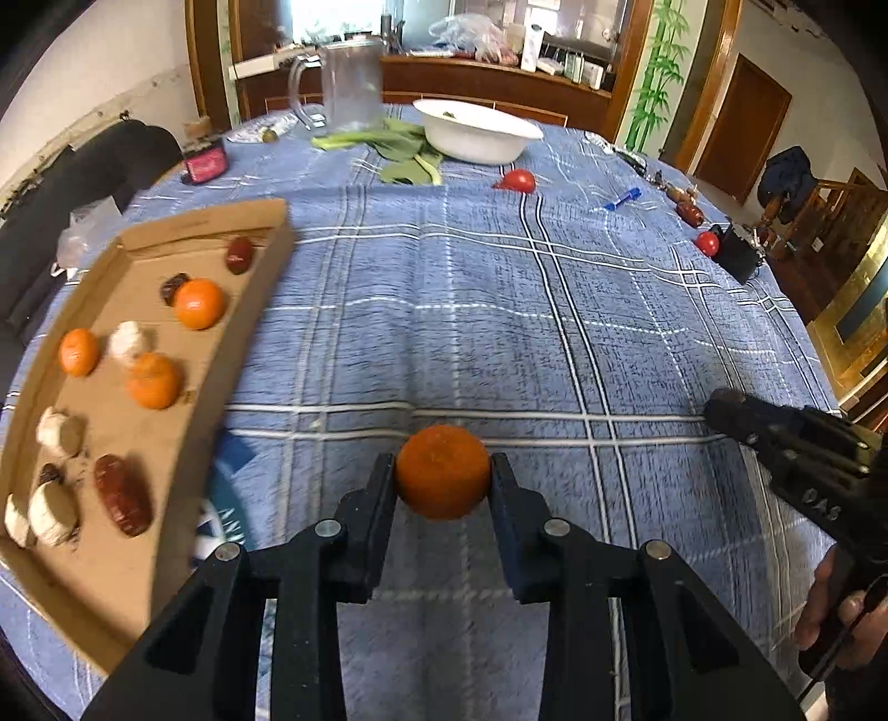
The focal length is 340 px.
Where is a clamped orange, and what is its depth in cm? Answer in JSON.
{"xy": [443, 478], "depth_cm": 10.1}
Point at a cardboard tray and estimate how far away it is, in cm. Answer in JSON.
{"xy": [167, 444], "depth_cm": 13.6}
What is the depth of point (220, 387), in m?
0.144
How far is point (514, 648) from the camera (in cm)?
10.6
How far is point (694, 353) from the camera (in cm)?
20.6
